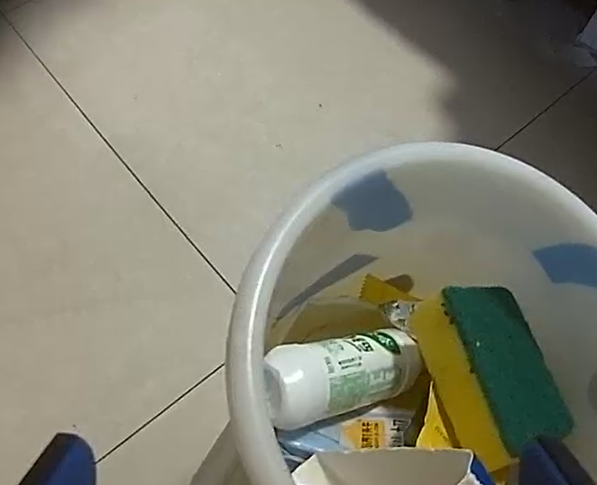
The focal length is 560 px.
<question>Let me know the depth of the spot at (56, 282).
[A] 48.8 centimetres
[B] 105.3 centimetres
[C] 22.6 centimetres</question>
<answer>A</answer>
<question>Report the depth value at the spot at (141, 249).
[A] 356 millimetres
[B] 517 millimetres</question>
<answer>B</answer>
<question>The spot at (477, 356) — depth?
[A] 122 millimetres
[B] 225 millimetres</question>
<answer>B</answer>
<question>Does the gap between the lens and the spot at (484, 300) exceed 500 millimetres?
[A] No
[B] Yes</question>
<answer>A</answer>
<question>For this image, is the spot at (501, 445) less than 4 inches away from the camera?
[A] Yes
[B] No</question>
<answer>B</answer>
